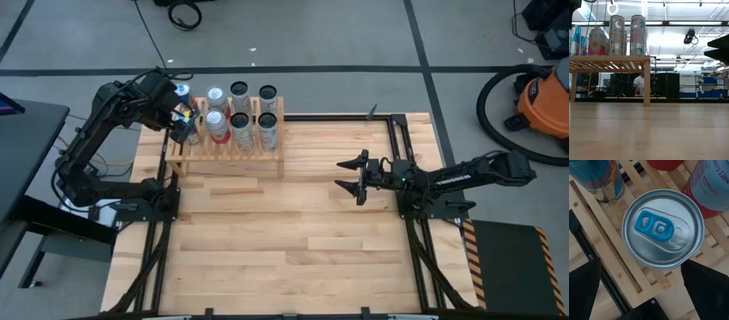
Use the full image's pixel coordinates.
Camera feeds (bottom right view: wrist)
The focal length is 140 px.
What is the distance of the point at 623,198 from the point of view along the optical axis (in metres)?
0.234

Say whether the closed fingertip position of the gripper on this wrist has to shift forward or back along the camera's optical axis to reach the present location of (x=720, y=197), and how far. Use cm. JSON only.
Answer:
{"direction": "forward", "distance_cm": 3.1}

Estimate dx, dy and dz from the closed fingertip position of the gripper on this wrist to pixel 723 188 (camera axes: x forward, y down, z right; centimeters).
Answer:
(1.7, -6.2, 6.4)

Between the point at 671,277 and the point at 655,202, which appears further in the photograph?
the point at 671,277

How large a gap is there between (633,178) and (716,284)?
0.688 ft

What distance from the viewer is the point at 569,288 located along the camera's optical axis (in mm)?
57

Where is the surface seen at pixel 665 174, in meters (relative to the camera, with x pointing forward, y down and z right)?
(0.234, -0.104, 0.026)

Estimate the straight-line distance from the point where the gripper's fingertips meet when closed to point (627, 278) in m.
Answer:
0.131

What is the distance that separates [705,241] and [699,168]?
0.383ft

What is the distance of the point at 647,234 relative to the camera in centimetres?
10.7

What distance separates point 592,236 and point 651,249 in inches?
6.26

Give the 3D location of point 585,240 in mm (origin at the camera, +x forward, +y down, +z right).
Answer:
(385, 3, -179)

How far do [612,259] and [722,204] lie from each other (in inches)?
6.62

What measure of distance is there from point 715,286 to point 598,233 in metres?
0.198

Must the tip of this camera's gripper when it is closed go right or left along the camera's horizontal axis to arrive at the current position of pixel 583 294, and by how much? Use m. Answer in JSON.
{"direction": "left", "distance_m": 0.030}

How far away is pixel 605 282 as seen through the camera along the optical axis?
373 millimetres

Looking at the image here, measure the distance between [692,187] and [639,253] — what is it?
109mm

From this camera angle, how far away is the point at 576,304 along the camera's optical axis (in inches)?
2.46

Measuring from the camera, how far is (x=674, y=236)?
10.7 cm

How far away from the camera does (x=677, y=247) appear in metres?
0.107

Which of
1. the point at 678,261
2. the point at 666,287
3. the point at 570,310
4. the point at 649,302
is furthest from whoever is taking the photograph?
the point at 649,302

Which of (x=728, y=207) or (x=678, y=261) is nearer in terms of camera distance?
(x=678, y=261)

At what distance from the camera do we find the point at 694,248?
10.5cm

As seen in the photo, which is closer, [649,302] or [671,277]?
[671,277]

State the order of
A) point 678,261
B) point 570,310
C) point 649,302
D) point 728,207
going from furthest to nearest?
point 649,302 > point 728,207 > point 678,261 > point 570,310

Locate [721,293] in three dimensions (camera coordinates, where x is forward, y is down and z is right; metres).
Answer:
(0.072, 0.026, 0.034)

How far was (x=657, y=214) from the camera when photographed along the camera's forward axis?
0.110m
